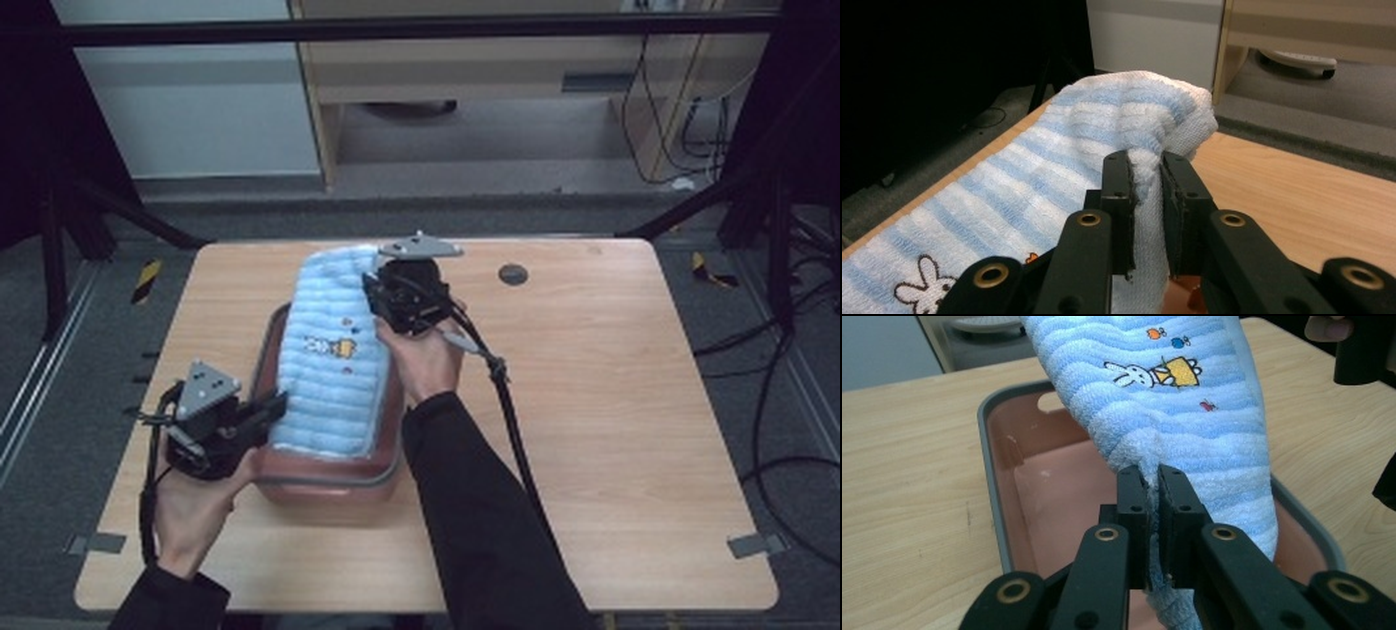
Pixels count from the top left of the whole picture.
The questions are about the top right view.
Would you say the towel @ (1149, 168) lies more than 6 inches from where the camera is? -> nope
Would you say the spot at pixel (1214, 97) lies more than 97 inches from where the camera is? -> nope
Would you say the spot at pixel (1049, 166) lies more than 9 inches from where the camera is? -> nope
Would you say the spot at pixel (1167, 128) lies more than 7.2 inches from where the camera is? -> nope
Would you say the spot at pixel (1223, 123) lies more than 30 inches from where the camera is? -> yep
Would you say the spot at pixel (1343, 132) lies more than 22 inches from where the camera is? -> yep
